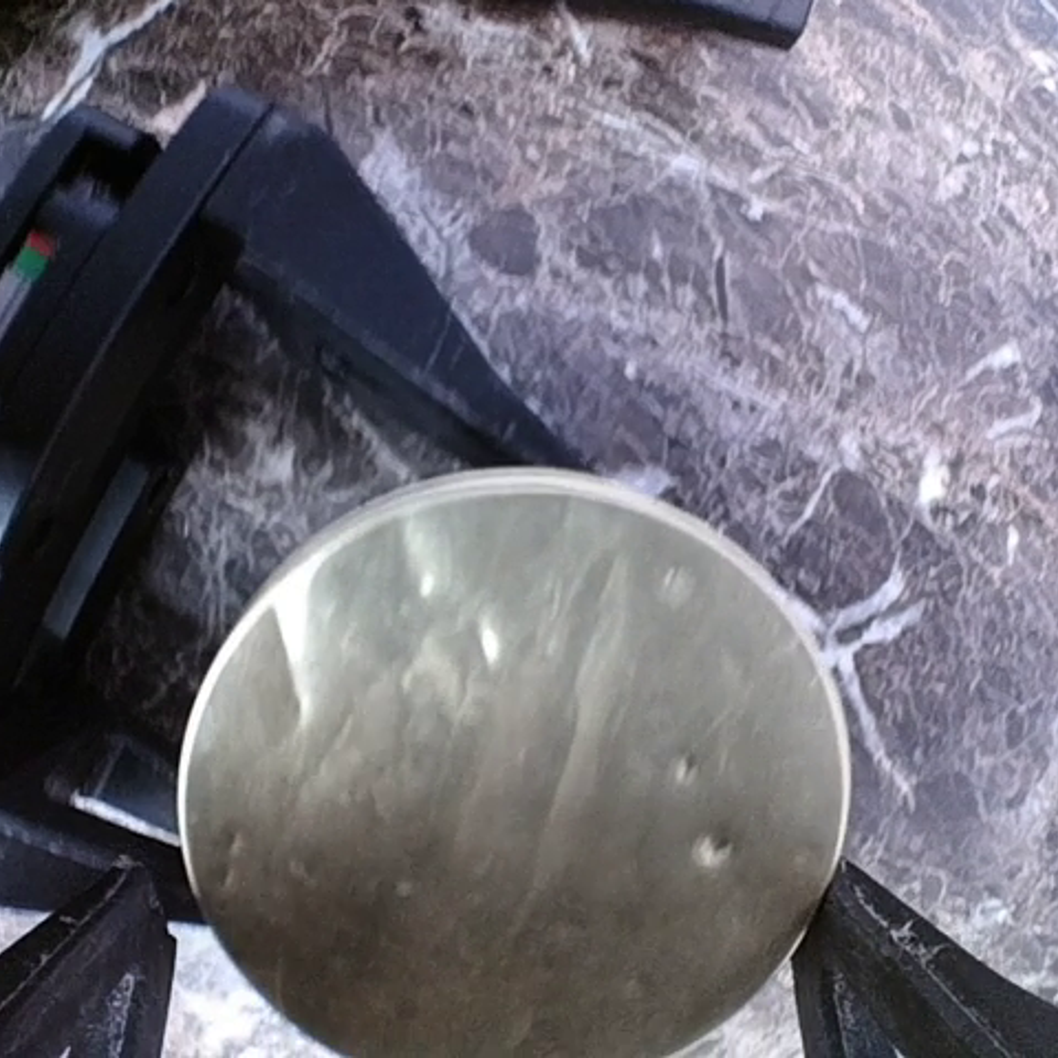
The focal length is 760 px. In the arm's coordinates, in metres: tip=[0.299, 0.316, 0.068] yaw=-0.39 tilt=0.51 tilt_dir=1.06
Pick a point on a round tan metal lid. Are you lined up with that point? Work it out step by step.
Round tan metal lid: pixel (514, 776)
Spot straight below the gripper: (479, 913)
Gap right in the picture ≈ 0.003 m
Gap up in the picture ≈ 0.023 m
Picture right, in the arm's axes = (cos(yaw), sin(yaw)) = (cos(-0.39), sin(-0.39)) = (0.925, -0.380)
Picture up, in the arm's axes = (-sin(yaw), cos(yaw)) = (0.380, 0.925)
Move = gap right × picture right + gap up × picture up = 0.003 × (0.925, -0.380) + 0.023 × (0.380, 0.925) = (0.012, 0.020) m
Goal = tip + move = (0.299, 0.316) + (0.012, 0.020) = (0.311, 0.336) m
Distance to move = √(0.012² + 0.020²) = 0.023 m
Lined up (within 0.02 m)? 0.023 ≥ 0.02, so no
